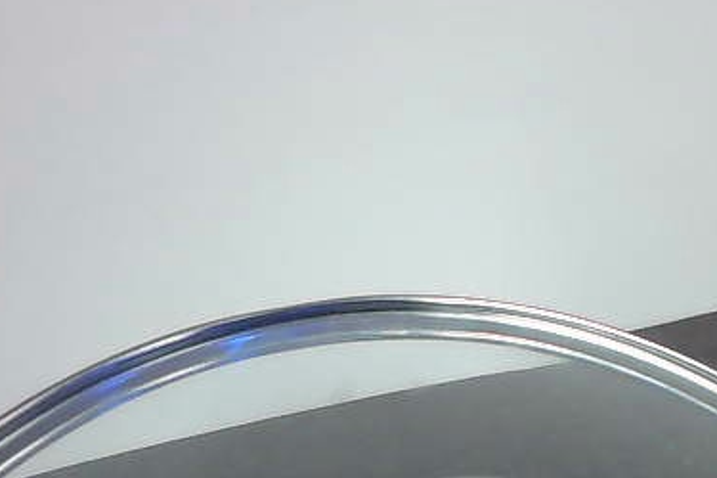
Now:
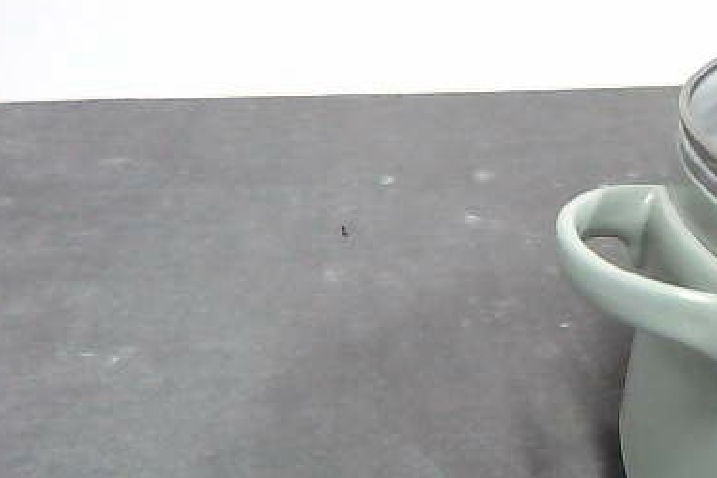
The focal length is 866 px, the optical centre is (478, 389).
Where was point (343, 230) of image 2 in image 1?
out of view
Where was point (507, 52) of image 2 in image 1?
[397, 369]
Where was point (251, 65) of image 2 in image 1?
[185, 420]
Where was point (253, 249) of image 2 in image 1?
out of view
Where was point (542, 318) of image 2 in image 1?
out of view
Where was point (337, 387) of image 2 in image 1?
out of view
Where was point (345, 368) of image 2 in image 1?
out of view
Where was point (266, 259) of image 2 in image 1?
out of view
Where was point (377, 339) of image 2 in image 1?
out of view
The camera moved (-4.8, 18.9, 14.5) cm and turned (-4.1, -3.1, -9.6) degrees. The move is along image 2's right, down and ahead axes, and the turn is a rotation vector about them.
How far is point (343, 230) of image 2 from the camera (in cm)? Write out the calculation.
Same point in image 1: out of view, so can't triangulate
Depth ~ 51.0 cm
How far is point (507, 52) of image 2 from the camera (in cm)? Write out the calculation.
Same point in image 1: (397, 369)
Lens distortion: small
Corrected for the turn = (397, 369) rotated by (4.1, 3.1, 9.6) degrees = (453, 298)
Shift in y = 298 - 52 = 246 px
Pixels from centre = 298 - 389 = -91 px
Depth = (focal length * move down - pixels from centre * move ahead) / shift = (866 * 18.9 - (-91) * 14.5) / 246 = (16367.4 - (-1319.5)) / 246 = 17686.9 / 246 = 71.9 cm
